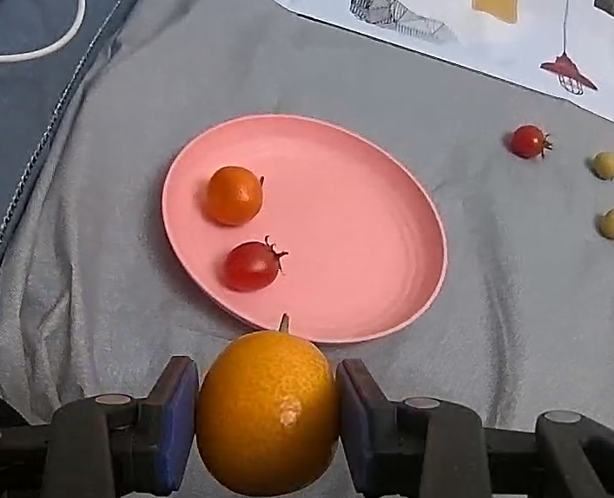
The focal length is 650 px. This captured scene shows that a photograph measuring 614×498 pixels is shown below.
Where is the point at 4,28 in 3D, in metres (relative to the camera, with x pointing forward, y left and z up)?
(0.311, 0.165, 0.120)

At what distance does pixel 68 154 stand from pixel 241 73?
19.7 centimetres

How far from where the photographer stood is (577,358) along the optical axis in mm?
448

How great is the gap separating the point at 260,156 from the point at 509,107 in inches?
11.83

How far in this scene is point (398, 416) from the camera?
0.11m

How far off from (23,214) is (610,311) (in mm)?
447

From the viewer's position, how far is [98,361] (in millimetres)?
349

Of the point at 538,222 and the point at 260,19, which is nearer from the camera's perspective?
the point at 538,222

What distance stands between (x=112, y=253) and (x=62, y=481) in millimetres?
333

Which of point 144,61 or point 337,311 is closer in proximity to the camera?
point 337,311

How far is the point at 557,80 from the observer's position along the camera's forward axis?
699 mm

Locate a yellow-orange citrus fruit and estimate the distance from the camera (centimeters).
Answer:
(266, 413), 12.8 centimeters

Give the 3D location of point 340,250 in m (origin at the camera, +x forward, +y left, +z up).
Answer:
(0.452, -0.024, -0.001)

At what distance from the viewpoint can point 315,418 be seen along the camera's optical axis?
130 millimetres

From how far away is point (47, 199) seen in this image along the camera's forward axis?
38.6cm

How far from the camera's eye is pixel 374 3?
2.246ft

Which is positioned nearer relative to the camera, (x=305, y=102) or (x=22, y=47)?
(x=22, y=47)

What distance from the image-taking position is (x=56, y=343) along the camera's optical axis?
1.102 feet
